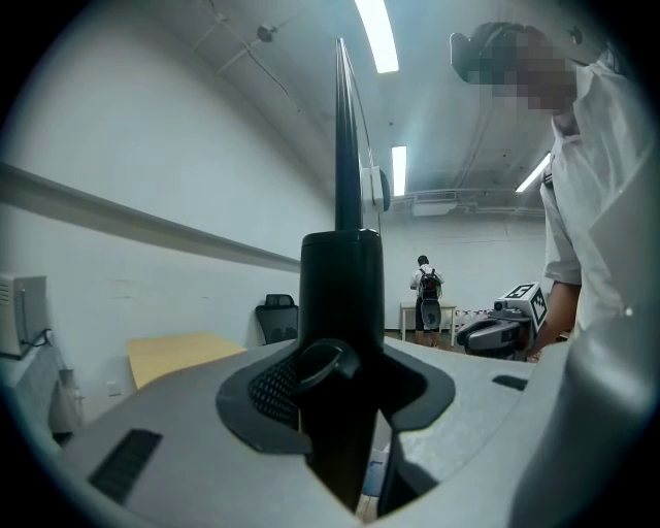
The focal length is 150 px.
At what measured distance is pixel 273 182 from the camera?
1693mm

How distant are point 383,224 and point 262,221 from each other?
3.291 m

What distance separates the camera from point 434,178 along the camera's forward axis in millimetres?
2824

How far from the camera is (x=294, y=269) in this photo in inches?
86.06

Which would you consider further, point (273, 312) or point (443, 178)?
point (443, 178)

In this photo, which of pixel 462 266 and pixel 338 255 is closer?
pixel 338 255

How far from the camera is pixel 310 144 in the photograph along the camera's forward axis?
193.7 centimetres

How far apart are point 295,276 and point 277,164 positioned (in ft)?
5.078

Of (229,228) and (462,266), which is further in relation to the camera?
(462,266)

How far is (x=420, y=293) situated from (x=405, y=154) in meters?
2.185

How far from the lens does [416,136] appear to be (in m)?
1.912

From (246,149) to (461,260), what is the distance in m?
4.610

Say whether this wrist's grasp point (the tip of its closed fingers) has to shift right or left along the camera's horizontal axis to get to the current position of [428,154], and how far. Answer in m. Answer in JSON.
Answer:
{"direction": "right", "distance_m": 1.702}

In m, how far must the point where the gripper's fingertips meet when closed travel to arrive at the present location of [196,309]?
1.387

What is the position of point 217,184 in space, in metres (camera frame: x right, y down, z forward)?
(-0.981, -0.664, 1.051)

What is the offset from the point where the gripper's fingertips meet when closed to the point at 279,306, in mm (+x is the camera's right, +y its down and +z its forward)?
(-620, 453, 1581)

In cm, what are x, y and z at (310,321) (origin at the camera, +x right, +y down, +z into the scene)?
(-1.3, 3.3, 8.3)

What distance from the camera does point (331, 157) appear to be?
2.281 metres

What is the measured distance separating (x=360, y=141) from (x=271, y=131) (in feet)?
4.478

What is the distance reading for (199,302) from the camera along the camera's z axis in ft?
3.197

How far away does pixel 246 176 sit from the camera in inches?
52.43

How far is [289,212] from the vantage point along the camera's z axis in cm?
200.1

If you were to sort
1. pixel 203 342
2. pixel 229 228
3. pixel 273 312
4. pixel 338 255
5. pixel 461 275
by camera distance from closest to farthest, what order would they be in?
pixel 338 255
pixel 203 342
pixel 229 228
pixel 273 312
pixel 461 275

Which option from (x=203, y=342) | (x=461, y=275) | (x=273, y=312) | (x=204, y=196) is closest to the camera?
(x=203, y=342)

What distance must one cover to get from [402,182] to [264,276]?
8.371 feet

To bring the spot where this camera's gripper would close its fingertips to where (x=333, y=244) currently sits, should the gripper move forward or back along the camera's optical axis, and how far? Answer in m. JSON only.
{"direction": "back", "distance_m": 0.027}

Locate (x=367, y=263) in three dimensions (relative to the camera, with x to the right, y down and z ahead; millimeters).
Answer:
(18, 0, 82)
